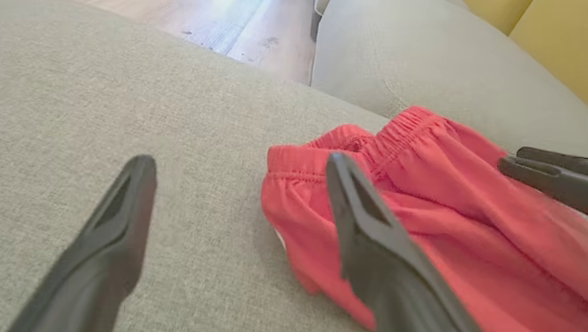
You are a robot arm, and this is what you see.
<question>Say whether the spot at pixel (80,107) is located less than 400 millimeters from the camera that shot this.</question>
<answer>yes</answer>
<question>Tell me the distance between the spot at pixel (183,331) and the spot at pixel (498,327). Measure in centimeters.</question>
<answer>15.1 centimeters</answer>
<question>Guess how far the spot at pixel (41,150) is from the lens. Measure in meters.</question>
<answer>0.213 meters</answer>
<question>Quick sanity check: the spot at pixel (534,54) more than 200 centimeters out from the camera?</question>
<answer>no</answer>
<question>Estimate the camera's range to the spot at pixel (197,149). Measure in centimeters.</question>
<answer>26.2 centimeters</answer>
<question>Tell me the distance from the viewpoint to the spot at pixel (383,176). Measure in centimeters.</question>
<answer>25.7 centimeters</answer>
